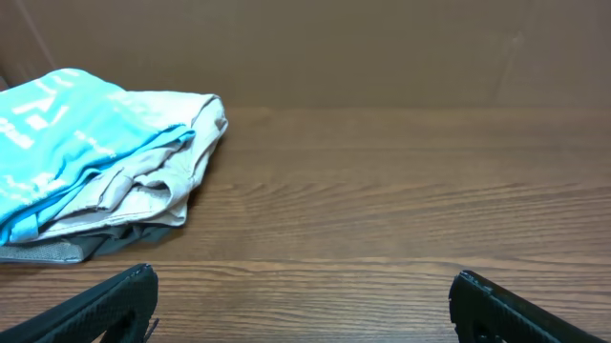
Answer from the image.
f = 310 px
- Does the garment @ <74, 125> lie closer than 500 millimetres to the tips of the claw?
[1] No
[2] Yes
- 2
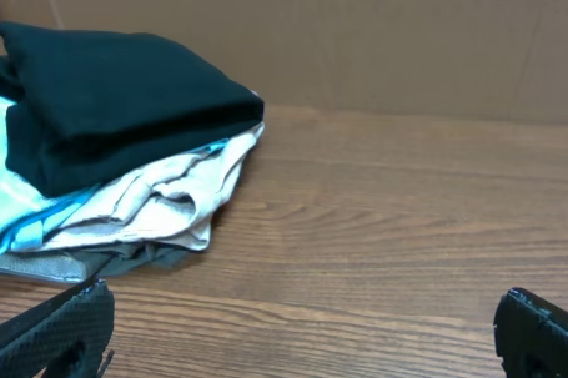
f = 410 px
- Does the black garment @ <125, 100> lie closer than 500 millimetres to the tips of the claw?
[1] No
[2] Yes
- 2
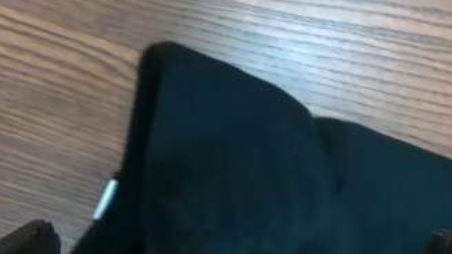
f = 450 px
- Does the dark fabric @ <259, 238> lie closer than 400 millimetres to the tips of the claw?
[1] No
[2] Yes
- 2
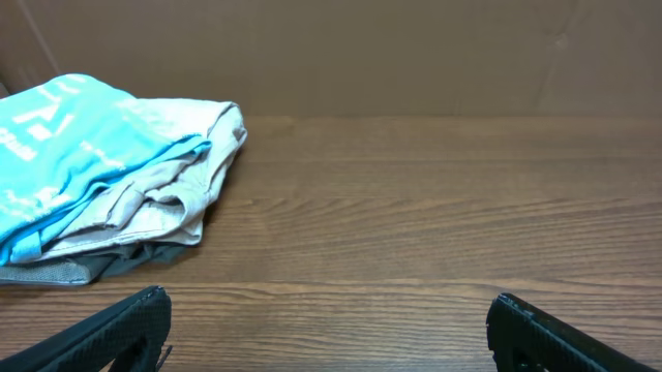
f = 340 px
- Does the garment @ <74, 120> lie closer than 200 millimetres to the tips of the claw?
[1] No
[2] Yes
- 1
